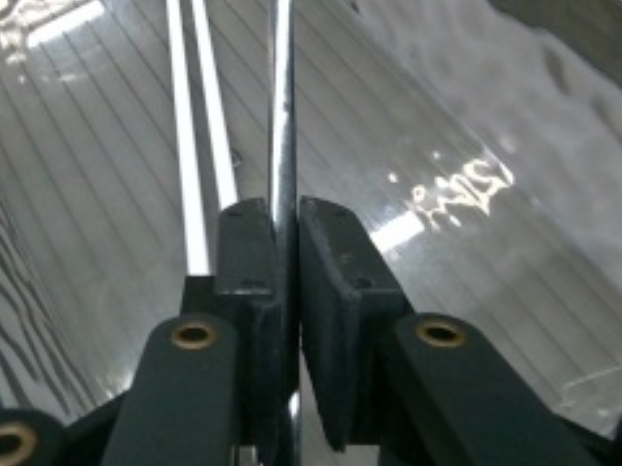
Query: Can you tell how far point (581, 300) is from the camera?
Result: 180 millimeters.
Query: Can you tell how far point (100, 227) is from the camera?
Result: 179 millimeters.
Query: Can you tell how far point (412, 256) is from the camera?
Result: 182 millimeters.
